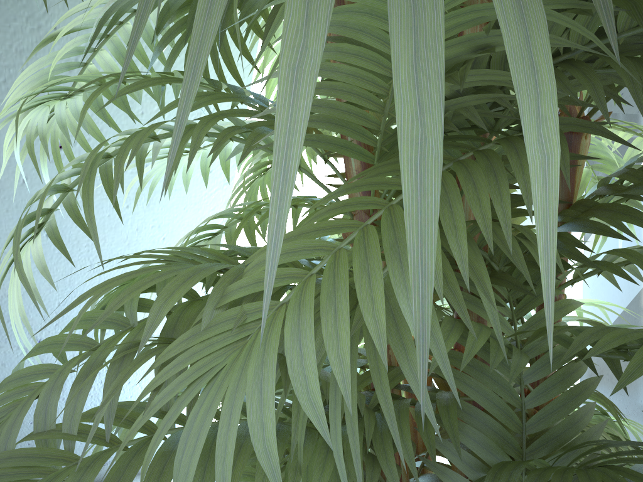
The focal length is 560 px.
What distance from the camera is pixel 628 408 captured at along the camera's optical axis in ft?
5.50

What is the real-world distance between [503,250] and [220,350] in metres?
0.19

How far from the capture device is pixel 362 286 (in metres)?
0.29

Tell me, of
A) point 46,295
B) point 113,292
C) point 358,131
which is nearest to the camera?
point 358,131

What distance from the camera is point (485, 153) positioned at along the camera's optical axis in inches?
15.0

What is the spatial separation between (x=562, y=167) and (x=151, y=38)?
51cm

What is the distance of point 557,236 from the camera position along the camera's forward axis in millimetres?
469

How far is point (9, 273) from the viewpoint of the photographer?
4.58 ft

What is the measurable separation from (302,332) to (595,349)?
5.7 inches

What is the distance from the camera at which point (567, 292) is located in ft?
6.09

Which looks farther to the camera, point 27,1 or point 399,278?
point 27,1

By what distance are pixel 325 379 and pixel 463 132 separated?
22 centimetres

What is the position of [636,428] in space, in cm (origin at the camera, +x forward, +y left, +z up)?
(77, -44, -26)

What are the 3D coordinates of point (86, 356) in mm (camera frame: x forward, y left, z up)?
(397, 167, -82)

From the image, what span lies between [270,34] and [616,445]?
0.33 meters

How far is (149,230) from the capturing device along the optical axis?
1458mm

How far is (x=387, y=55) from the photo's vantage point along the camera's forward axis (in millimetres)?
420

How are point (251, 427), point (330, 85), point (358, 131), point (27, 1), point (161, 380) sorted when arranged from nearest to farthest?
point (251, 427) → point (161, 380) → point (330, 85) → point (358, 131) → point (27, 1)

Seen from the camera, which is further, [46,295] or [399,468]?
[46,295]

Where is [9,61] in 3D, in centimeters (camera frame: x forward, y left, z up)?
(107, 60, 34)

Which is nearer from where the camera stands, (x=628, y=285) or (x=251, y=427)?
(x=251, y=427)

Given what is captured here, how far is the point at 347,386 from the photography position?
0.26m

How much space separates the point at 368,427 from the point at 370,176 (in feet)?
0.61
